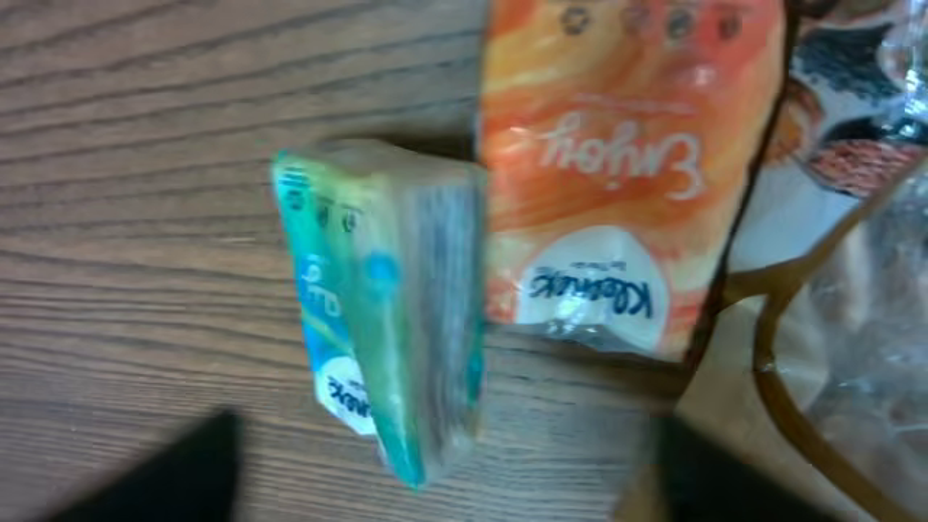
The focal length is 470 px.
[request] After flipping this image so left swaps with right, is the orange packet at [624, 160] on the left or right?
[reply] Left.
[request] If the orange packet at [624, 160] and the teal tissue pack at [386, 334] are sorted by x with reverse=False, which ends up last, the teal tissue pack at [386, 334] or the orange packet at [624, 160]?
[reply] The orange packet.
